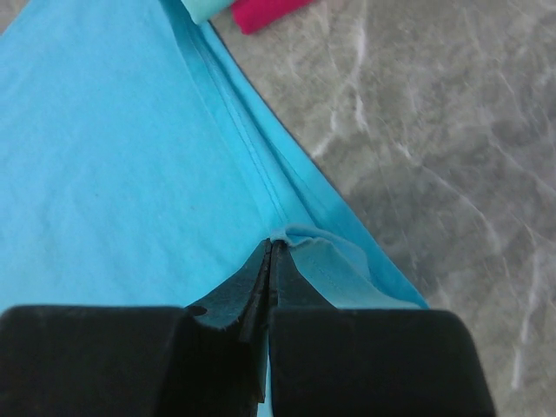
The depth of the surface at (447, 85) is 7.5 in.
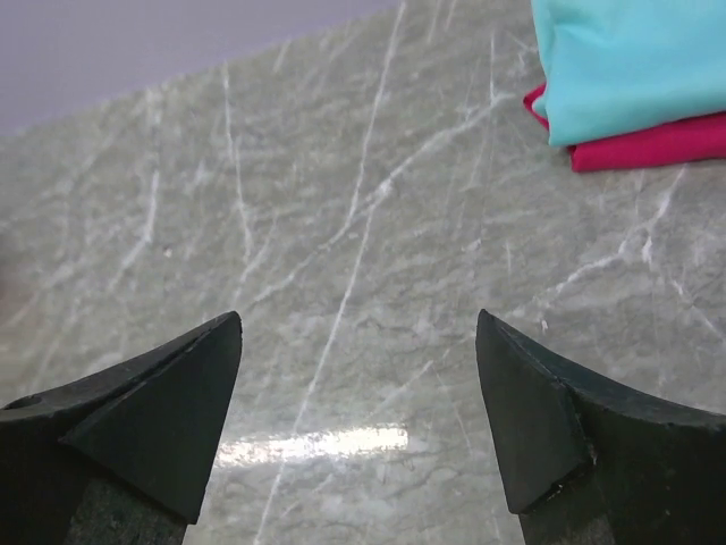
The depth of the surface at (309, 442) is 12.8 in.
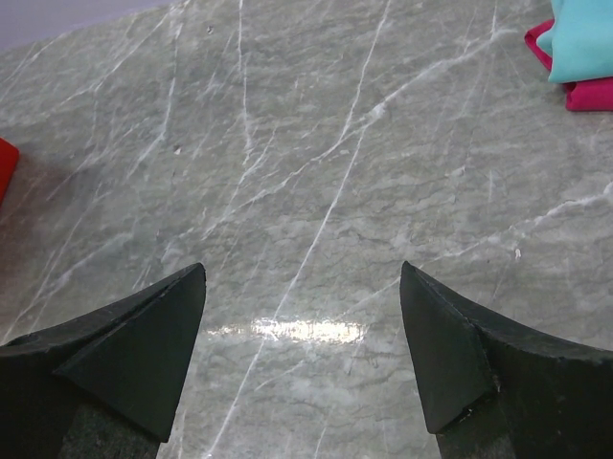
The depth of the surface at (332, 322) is 11.8 in.
